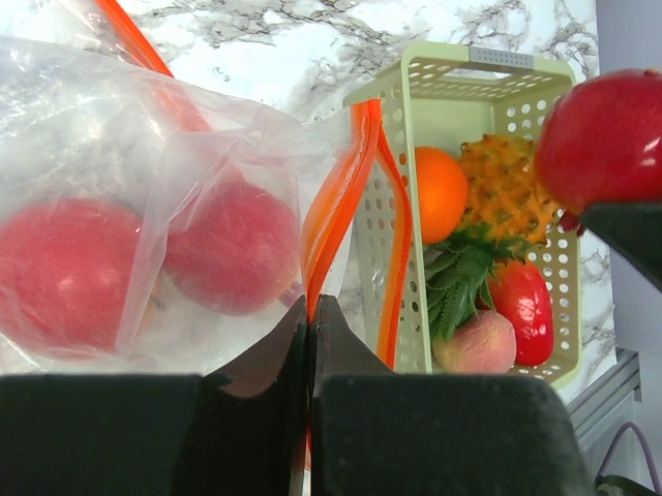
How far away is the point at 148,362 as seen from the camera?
0.248m

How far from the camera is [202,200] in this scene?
247mm

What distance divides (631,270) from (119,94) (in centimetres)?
70.3

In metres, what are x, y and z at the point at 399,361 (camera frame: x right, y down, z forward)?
(0.050, 0.083, 0.311)

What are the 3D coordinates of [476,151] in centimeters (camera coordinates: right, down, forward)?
(11.6, -8.4, 33.1)

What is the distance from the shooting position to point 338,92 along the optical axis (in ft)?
1.065

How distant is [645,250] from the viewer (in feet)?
0.619

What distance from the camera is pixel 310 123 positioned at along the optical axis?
1.026 ft

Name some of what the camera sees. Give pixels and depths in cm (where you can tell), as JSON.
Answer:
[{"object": "zip-top bag", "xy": [207, 134], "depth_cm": 26.1}, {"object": "orange zipper", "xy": [357, 196]}]

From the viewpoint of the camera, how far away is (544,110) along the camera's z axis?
385 mm

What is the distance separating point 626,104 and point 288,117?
20.9 centimetres

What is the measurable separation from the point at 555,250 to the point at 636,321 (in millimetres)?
378

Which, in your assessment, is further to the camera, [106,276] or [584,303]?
[584,303]

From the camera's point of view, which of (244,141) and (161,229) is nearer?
(161,229)

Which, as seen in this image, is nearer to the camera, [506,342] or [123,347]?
[123,347]

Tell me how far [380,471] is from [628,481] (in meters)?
0.554

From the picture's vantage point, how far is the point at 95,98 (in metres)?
0.234

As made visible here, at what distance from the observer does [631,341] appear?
65.1 cm
